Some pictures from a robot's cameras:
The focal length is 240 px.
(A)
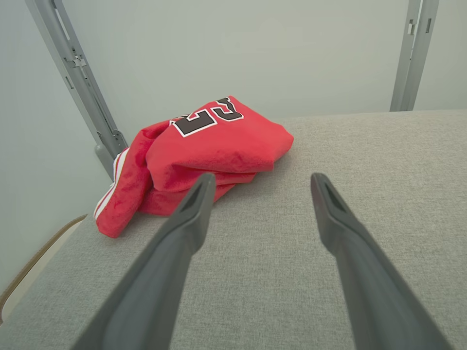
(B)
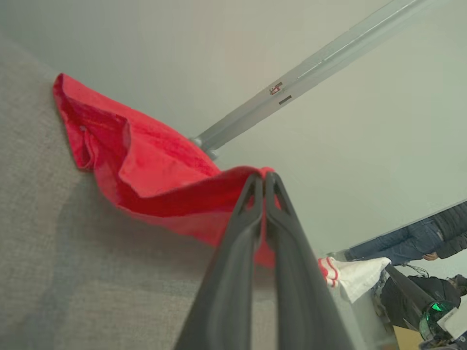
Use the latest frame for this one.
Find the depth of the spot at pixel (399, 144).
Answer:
73.8 cm
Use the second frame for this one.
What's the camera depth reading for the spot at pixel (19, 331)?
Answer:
13.1 cm
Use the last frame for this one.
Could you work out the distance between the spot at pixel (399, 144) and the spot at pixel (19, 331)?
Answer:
91.7 cm
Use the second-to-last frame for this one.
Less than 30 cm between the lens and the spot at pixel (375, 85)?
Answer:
nope
